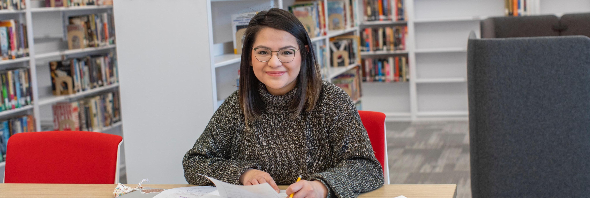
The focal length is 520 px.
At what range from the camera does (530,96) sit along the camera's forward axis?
1.50 m

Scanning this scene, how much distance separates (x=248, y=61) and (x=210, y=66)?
74 cm

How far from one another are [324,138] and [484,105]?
1.70 feet

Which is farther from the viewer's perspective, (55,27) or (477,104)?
(55,27)

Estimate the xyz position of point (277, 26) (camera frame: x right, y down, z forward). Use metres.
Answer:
(-0.05, -0.19, 1.38)

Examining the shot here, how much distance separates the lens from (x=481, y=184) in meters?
1.65

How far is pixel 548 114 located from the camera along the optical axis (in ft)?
4.92

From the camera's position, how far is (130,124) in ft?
7.50

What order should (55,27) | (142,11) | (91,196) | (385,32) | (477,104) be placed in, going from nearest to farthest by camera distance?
1. (91,196)
2. (477,104)
3. (142,11)
4. (55,27)
5. (385,32)

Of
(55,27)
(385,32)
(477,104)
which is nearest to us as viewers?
(477,104)

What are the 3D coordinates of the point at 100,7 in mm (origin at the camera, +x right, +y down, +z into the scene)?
(-1412, -666, 3762)

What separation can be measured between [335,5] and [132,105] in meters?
2.25

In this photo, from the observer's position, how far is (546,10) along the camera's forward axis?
4.80m

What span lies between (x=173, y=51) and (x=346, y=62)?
6.89ft

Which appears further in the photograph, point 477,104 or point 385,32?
point 385,32

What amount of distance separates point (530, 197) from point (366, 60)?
372cm

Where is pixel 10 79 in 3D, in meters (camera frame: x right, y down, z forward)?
(-1.68, -0.12, 3.06)

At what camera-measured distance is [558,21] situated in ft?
10.9

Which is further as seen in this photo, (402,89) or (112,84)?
(402,89)

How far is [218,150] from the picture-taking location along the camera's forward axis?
1435 mm

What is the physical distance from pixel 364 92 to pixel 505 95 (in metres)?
4.03

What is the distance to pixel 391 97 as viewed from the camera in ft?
18.1

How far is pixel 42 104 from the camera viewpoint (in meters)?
3.28
